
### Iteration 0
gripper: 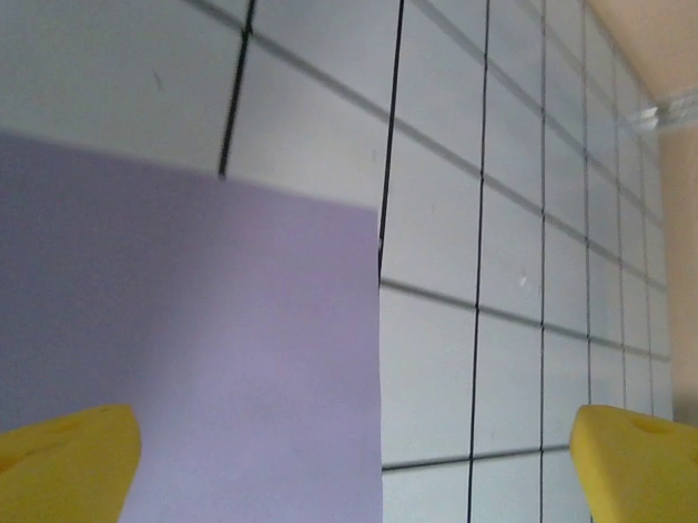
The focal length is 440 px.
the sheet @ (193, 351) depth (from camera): 17cm

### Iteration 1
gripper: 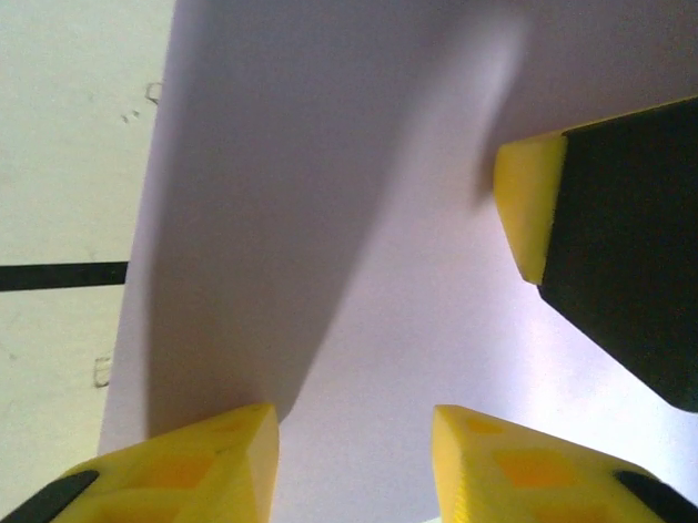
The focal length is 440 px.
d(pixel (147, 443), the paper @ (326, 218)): 5cm
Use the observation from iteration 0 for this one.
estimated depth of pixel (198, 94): 19cm
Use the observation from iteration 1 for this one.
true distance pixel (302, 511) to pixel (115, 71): 10cm

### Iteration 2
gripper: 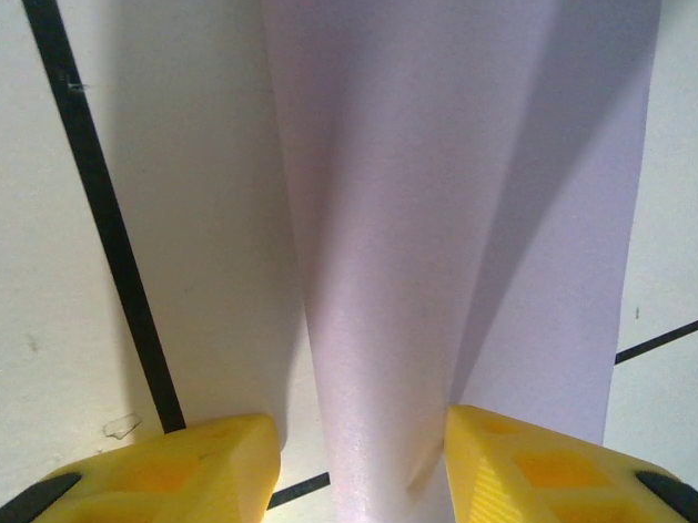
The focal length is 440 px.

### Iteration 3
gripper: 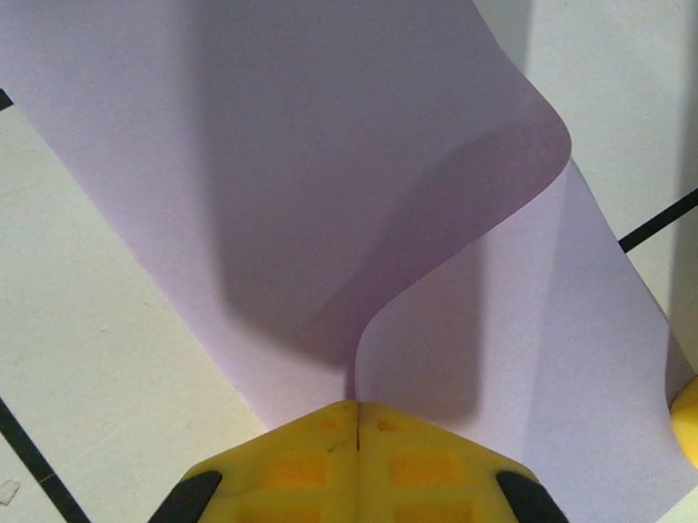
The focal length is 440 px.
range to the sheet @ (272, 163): 10cm
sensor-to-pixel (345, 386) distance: 10cm
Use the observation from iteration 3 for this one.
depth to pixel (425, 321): 10cm
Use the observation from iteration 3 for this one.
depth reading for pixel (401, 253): 10cm
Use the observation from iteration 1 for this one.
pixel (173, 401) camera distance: 8cm
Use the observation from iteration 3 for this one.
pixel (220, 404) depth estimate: 10cm
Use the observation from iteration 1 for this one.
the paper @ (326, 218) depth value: 9cm
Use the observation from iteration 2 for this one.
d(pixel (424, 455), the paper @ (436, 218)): 6cm
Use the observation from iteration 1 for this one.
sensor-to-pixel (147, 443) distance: 7cm
